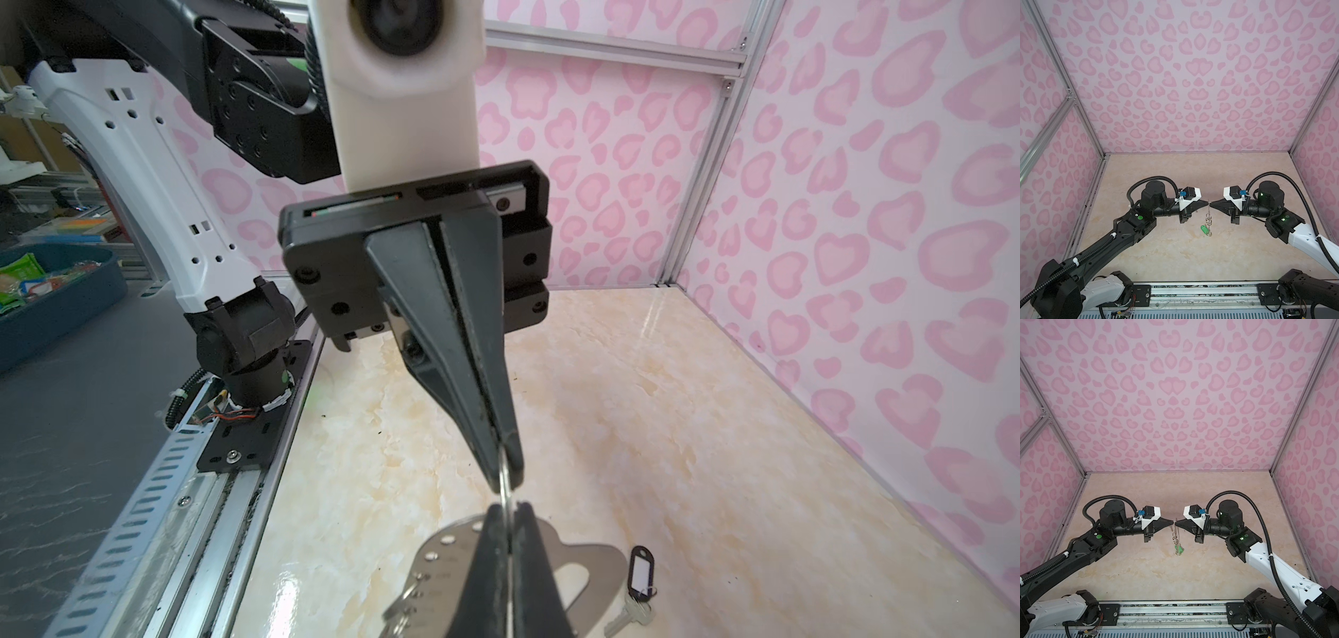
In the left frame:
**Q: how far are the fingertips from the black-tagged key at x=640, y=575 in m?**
Estimated at 0.325 meters.

